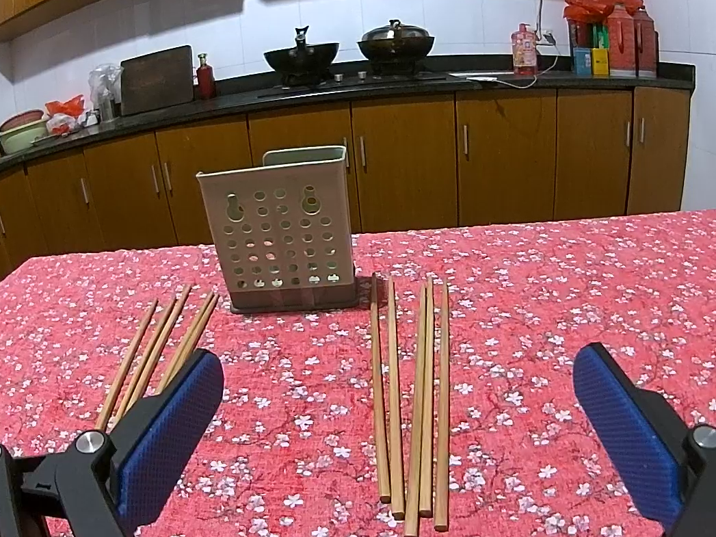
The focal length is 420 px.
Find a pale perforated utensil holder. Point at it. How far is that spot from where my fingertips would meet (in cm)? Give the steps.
Where the fingertips would meet: at (402, 345), depth ≈ 12.9 cm
Pale perforated utensil holder: at (280, 218), depth ≈ 36.6 cm
Forward = object depth − fingertip depth = 36.6 − 12.9 = 23.7 cm
Right of the fingertips ≈ -10.6 cm
Down from the fingertips ≈ -4.6 cm
Distance = √(forward² + right² + down²) = √(23.7² + (-10.6)² + (-4.6)²) = 26.4 cm
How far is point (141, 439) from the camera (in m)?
0.07
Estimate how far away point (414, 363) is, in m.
0.32
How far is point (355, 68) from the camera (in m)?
1.95
